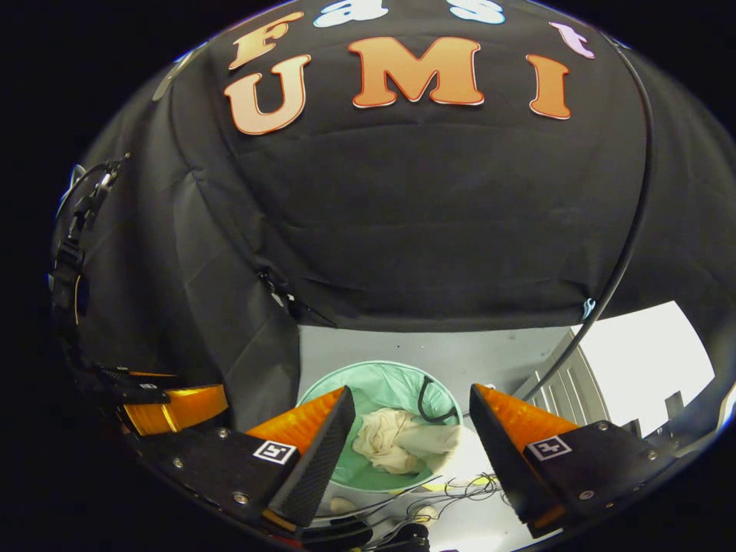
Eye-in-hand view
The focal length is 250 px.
The surface at column 261, row 135 has a depth from the camera of 59.9 cm.
The surface at column 340, row 129 has a depth from the camera of 58.4 cm.
The surface at column 520, row 261 has a depth from the camera of 82.7 cm.
The surface at column 497, row 130 has a depth from the camera of 51.4 cm.
The surface at column 540, row 145 has a depth from the camera of 50.6 cm.
